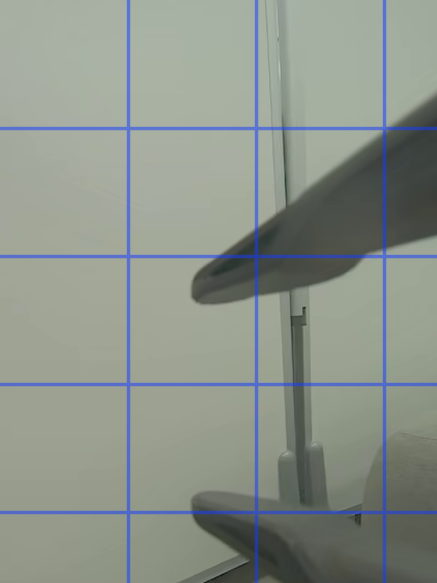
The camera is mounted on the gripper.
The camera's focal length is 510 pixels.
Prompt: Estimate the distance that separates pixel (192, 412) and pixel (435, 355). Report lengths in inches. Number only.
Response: 27.7

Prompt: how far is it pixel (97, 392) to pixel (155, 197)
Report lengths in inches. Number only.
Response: 11.8

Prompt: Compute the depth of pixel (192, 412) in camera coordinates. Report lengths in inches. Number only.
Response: 31.2

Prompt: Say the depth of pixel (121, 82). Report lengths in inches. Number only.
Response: 29.5

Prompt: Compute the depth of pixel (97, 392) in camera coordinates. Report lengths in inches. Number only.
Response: 27.2

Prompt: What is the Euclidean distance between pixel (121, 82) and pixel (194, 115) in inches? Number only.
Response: 5.0

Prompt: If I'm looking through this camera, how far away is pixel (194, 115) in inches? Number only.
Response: 32.6

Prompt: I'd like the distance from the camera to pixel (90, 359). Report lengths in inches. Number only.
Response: 27.1

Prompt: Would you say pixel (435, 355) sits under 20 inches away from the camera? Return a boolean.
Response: false

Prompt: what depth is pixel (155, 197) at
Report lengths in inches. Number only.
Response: 30.5

